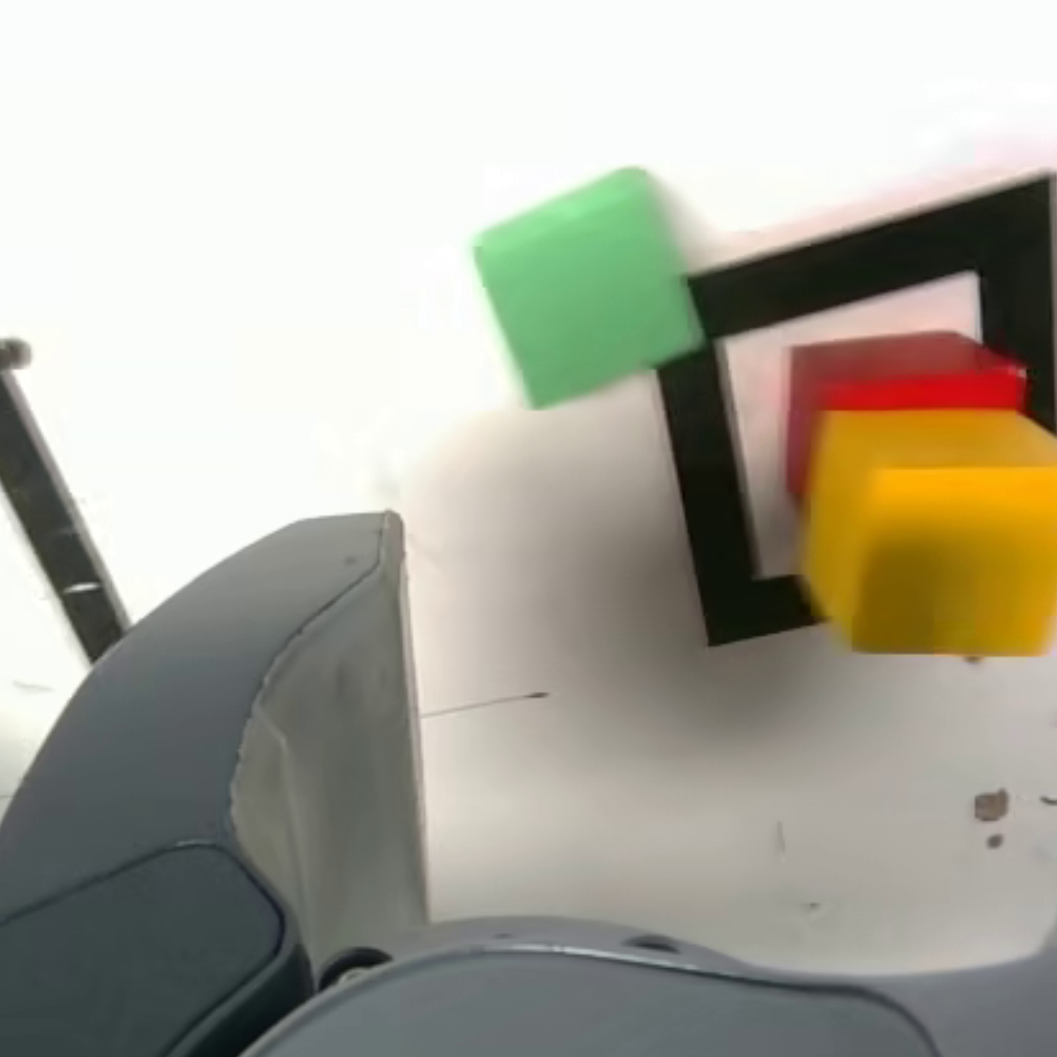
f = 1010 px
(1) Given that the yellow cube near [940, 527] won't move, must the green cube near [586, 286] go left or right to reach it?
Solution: right
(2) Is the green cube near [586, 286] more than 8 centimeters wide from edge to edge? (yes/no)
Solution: no
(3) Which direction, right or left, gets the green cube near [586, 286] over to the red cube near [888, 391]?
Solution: right
